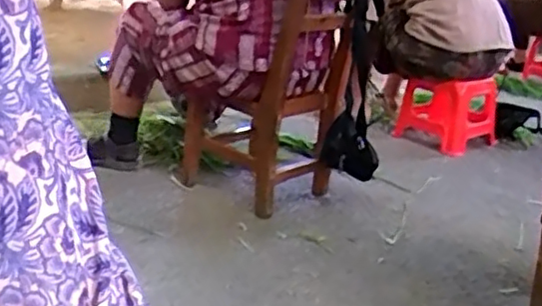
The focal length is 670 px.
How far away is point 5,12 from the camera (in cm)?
21.5

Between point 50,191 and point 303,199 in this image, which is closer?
point 50,191

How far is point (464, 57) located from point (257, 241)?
136.7 centimetres

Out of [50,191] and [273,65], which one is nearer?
[50,191]

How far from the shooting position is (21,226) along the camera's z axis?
231 millimetres

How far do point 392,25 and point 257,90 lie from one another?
1.147 m

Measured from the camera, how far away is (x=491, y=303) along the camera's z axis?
54.04 inches

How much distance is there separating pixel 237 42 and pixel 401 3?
1263 millimetres

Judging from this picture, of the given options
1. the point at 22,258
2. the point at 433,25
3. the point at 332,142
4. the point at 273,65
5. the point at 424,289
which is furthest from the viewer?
the point at 433,25

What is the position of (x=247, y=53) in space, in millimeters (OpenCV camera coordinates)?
(-58, -244, 1652)

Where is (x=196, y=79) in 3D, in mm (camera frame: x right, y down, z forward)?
(-190, -187, 1721)

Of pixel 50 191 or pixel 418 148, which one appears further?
pixel 418 148

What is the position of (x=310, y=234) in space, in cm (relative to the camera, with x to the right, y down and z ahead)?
(10.1, 20.5, 167.5)

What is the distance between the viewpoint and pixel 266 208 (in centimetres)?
178.8

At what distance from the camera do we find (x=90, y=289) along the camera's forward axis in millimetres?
258

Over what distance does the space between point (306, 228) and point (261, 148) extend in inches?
10.22

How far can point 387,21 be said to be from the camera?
8.860ft

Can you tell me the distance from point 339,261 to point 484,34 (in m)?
1.515

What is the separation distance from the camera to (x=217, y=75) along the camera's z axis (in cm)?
169.2

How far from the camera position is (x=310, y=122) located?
2.827 metres

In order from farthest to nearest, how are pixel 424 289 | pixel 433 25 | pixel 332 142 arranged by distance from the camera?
1. pixel 433 25
2. pixel 332 142
3. pixel 424 289

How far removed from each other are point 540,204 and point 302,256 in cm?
69.5

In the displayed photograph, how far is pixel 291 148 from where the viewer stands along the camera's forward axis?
2364 millimetres
